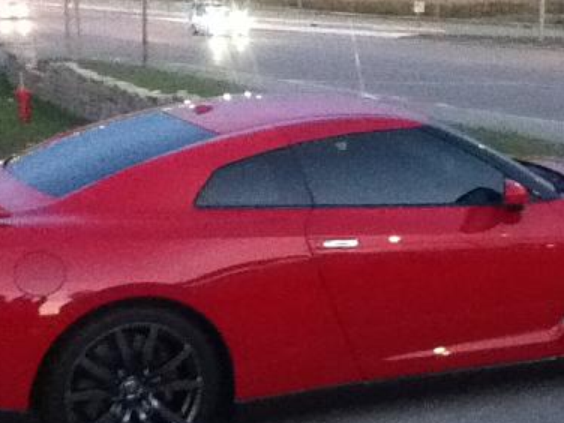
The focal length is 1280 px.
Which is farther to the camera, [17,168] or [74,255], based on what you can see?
[17,168]

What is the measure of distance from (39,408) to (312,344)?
112 centimetres

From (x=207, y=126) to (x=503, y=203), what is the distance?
1.34 metres

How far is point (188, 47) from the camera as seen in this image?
143 ft

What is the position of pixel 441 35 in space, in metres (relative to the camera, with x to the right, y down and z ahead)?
(6.60, -7.29, 52.72)

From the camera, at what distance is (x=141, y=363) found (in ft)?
16.5

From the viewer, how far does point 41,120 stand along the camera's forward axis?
19.0m

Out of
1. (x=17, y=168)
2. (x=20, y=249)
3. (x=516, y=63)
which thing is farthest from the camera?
(x=516, y=63)

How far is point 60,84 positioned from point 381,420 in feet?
49.9

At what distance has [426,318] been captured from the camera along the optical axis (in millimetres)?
5492

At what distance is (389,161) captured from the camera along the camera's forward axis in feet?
18.3

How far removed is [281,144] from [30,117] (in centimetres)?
1439

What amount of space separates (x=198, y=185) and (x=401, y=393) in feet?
4.19

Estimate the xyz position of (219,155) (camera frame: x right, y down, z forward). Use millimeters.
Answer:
(-258, -233, 5341)

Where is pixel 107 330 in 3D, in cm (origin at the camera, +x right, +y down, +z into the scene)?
(-66, 45, 495)

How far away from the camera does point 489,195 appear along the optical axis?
5.62 m

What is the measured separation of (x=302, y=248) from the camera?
5246 millimetres

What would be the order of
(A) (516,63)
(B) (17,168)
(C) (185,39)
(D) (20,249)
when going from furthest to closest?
(C) (185,39), (A) (516,63), (B) (17,168), (D) (20,249)

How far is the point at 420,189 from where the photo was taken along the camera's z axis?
18.3ft

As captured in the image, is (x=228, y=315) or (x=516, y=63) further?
(x=516, y=63)

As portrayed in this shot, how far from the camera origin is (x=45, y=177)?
18.3 feet

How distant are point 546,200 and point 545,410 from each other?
94 cm
